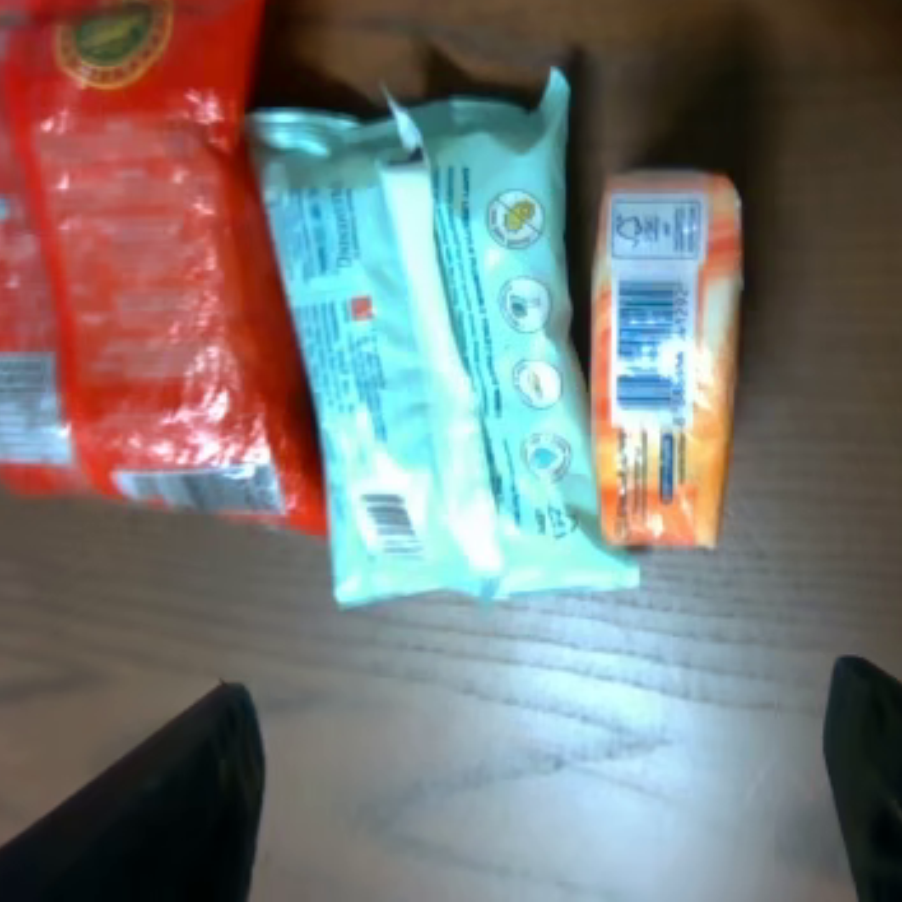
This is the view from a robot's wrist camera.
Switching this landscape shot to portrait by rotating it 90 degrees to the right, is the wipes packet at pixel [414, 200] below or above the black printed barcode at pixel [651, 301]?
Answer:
above
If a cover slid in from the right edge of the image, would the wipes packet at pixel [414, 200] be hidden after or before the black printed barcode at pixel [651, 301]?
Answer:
after
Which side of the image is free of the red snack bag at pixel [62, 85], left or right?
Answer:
right
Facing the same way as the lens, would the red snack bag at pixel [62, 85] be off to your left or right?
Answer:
left
